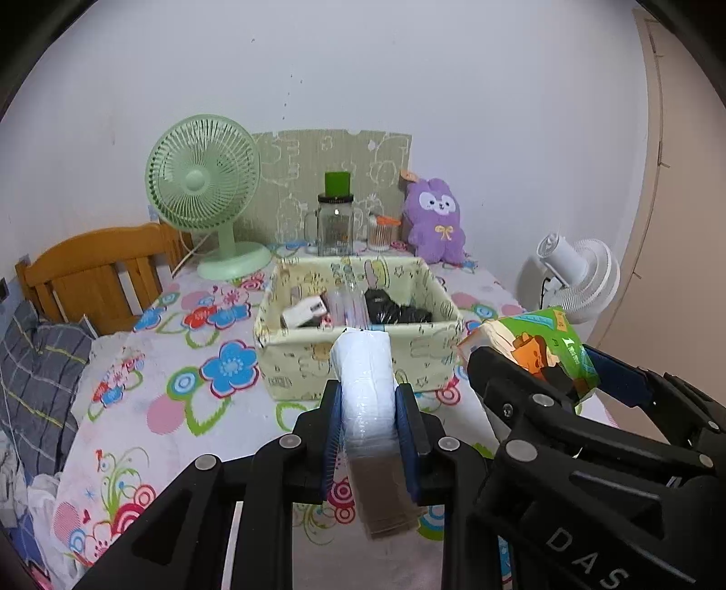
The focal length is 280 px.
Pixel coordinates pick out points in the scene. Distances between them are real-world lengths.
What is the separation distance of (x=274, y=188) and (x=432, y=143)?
0.400 m

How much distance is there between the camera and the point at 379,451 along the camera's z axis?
10.0 centimetres

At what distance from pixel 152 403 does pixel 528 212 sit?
0.989 m

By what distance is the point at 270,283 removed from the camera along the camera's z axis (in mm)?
294

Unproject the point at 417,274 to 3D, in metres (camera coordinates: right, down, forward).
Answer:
(0.069, -0.057, 0.365)

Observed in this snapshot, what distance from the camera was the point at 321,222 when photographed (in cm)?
52.0

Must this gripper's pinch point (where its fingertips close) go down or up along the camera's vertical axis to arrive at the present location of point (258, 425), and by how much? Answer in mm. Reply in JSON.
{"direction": "down", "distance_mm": 75}

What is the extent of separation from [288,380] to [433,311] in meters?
0.174

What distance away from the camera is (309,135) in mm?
530

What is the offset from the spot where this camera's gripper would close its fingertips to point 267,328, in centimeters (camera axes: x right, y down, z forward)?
(-8.4, -2.5, 10.0)

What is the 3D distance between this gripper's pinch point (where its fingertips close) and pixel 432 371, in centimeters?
16.5

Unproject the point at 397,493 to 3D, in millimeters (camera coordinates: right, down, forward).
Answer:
(13, 75, 102)

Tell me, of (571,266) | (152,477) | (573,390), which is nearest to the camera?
(573,390)

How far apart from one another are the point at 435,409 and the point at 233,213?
1.449ft

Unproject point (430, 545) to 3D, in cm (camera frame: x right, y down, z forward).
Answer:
(5.2, 18.4, 16.5)

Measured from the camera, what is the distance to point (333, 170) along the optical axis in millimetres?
591

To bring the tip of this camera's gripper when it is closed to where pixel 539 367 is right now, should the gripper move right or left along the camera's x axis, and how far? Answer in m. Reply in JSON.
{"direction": "right", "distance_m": 0.076}

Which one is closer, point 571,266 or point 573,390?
point 573,390

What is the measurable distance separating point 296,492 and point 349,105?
0.687 m

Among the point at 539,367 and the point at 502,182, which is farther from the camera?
the point at 502,182

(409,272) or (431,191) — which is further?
(431,191)

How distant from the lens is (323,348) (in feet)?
0.787

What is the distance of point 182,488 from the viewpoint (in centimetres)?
4.9

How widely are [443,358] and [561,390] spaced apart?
0.174m

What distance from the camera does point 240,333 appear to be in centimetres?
37.2

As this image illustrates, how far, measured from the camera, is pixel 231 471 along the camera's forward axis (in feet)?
0.212

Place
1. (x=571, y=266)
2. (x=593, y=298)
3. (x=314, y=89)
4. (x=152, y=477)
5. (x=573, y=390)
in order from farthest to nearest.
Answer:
1. (x=571, y=266)
2. (x=593, y=298)
3. (x=314, y=89)
4. (x=152, y=477)
5. (x=573, y=390)
